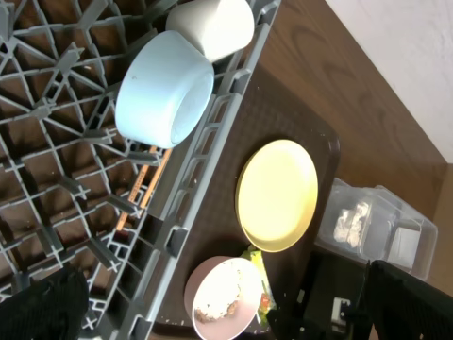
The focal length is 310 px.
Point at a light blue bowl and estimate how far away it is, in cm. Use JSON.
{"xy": [164, 94], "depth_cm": 26.3}
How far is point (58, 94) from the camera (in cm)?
31.6
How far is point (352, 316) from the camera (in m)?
0.439
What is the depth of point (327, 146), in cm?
59.6
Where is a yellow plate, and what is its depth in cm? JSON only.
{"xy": [277, 187], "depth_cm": 51.8}
